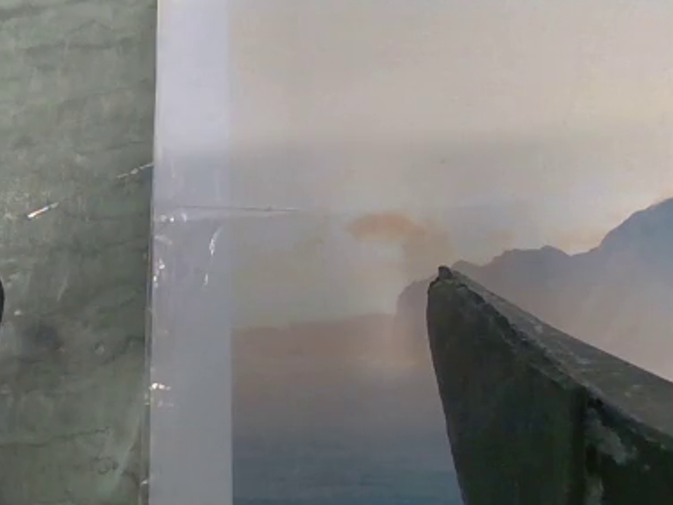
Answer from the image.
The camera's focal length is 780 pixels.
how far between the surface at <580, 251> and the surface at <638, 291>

From the surface at <580, 251> to the surface at <638, 291> it is 0.015 meters.

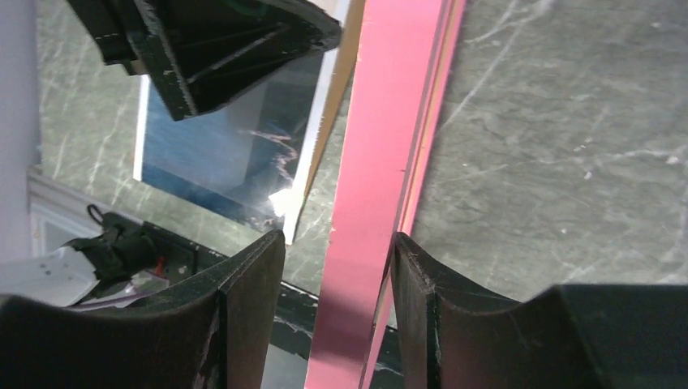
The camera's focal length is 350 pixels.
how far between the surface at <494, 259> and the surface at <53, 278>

From the surface at <494, 259> to the surface at <53, 278> it is 0.533 meters.

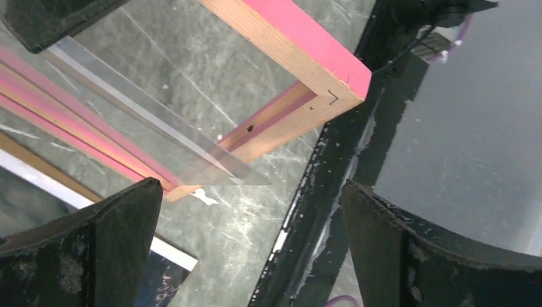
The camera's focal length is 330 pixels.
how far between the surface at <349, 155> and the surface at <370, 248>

From the surface at <349, 155> to the surface at <370, 248> it is 0.397 meters.

